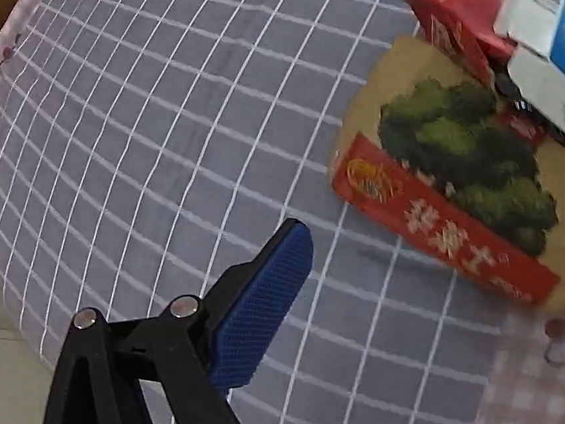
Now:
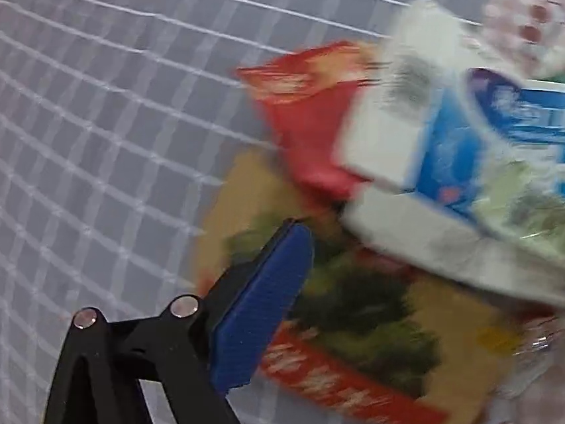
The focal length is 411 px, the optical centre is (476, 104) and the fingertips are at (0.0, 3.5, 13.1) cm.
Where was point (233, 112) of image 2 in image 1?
[368, 24]
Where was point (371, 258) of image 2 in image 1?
[508, 122]
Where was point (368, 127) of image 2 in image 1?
[521, 9]
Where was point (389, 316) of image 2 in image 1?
[520, 172]
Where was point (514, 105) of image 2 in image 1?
out of view
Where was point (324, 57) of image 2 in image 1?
out of view
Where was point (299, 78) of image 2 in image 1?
out of view
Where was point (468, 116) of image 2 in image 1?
out of view
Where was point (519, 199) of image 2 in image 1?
out of view
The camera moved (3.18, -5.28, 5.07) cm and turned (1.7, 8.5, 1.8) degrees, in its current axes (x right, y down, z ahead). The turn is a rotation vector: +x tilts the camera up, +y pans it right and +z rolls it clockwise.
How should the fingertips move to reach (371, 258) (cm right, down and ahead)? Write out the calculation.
Match in image 1: (508, 122)
Lens distortion: too large to triangulate
Depth ≈ 17.3 cm
Right of the camera ≈ -4.8 cm
Down from the camera ≈ 7.0 cm
From the fingertips = (right, down, depth) − fingertips = (-4.8, 7.0, 17.3) − (0.0, 3.5, 13.1) = (-4.8, 3.5, 4.2) cm
Between the fingers? no
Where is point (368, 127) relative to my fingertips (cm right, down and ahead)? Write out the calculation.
Match in image 1: (521, 9)
Lens distortion: small
With the camera's turn undone = (521, 9) rotated by (-1.7, -8.5, -1.8) degrees = (457, 22)
Parallax in y = 22 − 127 = -105 px
Pixels from centre = 22 − 104 = -82 px
Depth = (focal length × move down − pixels from centre × move ahead) ÷ parallax = (411 × (-5.28) − (-82) × 5.07) ÷ (-105) = (-2170.08 − (-415.74)) ÷ (-105) = -1754.34 ÷ (-105) = 16.7 cm
Right of the camera = (x − centre x) × depth ÷ focal length = (368 − 476) × 16.7 ÷ 411 = -4.4 cm
Down from the camera = (y − centre y) × depth ÷ focal length = (127 − 104) × 16.7 ÷ 411 = 0.9 cm
From the fingertips = (right, down, depth) − fingertips = (-4.4, 0.9, 16.7) − (0.0, 3.5, 13.1) = (-4.4, -2.6, 3.6) cm
Between the fingers? no
